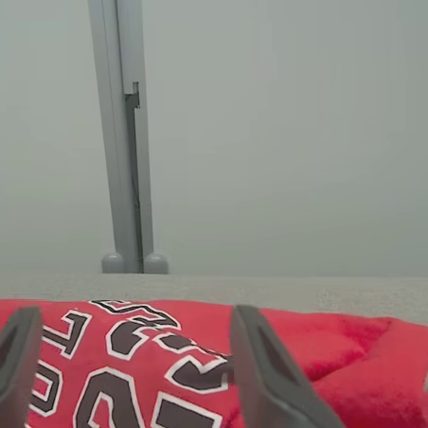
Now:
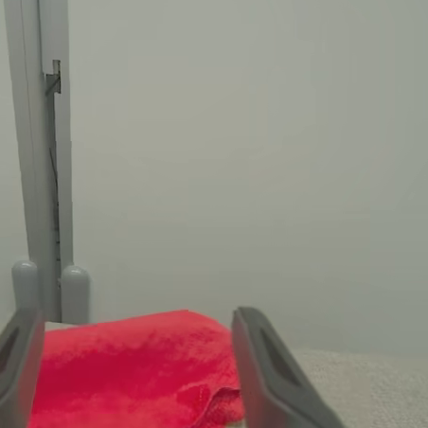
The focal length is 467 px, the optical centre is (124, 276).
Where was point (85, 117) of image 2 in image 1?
[160, 126]
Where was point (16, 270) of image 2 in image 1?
[105, 261]
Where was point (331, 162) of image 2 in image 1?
[372, 141]
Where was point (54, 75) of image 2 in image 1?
[134, 94]
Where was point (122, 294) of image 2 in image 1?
[197, 276]
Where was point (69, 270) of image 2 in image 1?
[150, 257]
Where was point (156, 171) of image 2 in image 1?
[222, 165]
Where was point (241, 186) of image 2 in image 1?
[296, 169]
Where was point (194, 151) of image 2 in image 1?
[253, 144]
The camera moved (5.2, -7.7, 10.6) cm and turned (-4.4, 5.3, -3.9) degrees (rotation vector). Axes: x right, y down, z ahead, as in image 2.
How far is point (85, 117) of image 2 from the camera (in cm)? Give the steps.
Same point in image 1: (160, 126)
Lens distortion: small
Without the rotation = (160, 126) rotated by (4.4, -5.3, 3.9) degrees = (129, 87)
Disparity in x = 129 - 85 = 44 px
Pixels from centre = 129 - 124 = 5 px
Depth = (focal length * move right - pixels from centre * move ahead) / disparity = (467 * 5.2 - 5 * 10.6) / 44 = (2428.4 - 53) / 44 = 2375.4 / 44 = 54.0 cm
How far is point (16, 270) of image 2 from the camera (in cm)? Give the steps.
Same point in image 1: (105, 261)
Lens distortion: small
Without the rotation = (105, 261) rotated by (4.4, -5.3, 3.9) degrees = (64, 222)
Disparity in x = 64 - 16 = 48 px
Pixels from centre = 64 - 124 = -60 px
Depth = (focal length * move right - pixels from centre * move ahead) / disparity = (467 * 5.2 - (-60) * 10.6) / 48 = (2428.4 - (-636)) / 48 = 3064.4 / 48 = 63.8 cm
